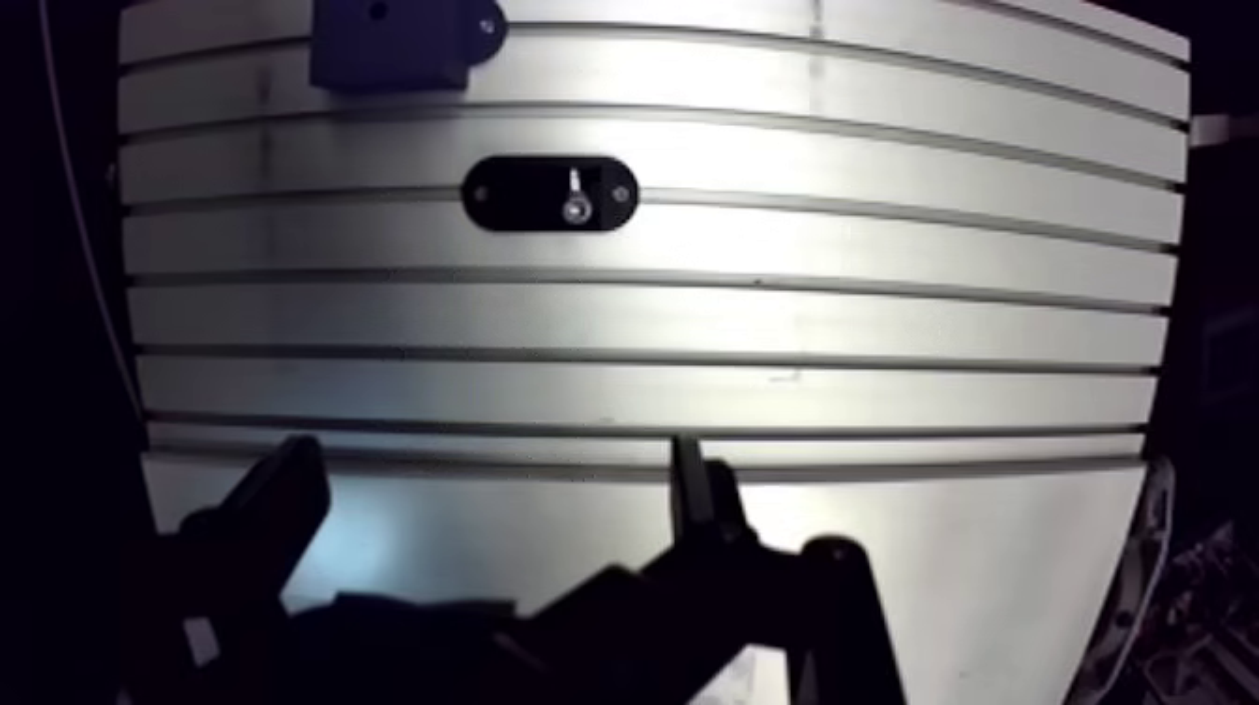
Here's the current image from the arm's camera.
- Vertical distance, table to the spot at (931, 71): 0.0 centimetres
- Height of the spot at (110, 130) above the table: 0.0 centimetres
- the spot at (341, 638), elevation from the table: 35.3 centimetres
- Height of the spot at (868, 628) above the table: 35.0 centimetres
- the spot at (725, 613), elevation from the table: 33.0 centimetres
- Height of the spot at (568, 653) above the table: 35.7 centimetres
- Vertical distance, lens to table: 43.3 centimetres
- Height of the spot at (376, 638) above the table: 35.1 centimetres
